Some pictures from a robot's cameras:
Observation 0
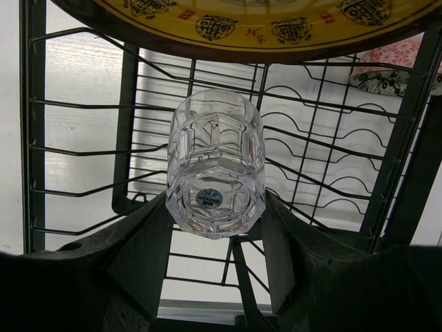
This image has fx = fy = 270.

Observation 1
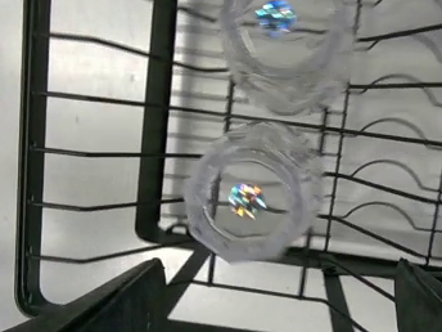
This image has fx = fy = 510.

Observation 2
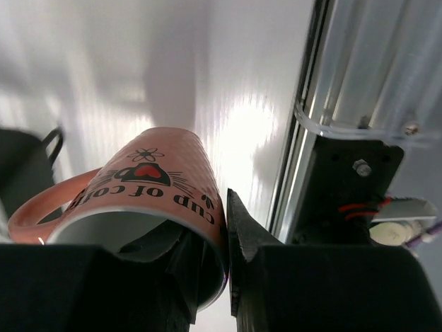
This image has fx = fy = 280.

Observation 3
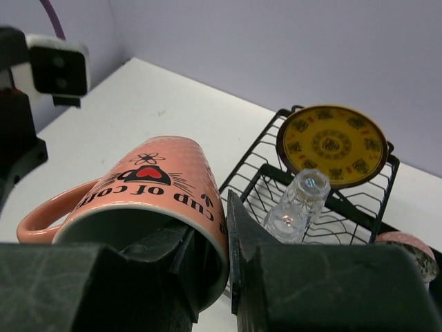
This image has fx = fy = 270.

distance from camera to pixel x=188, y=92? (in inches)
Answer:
Depth: 33.5 in.
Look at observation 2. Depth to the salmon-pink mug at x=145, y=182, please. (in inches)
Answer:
Looks like 4.1 in.
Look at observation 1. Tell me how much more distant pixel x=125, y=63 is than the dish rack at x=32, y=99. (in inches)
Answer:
It's 9.8 in deeper.
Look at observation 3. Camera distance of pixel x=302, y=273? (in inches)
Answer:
The depth is 1.2 in.
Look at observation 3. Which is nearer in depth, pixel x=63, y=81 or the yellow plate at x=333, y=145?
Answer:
Looks like pixel x=63, y=81.
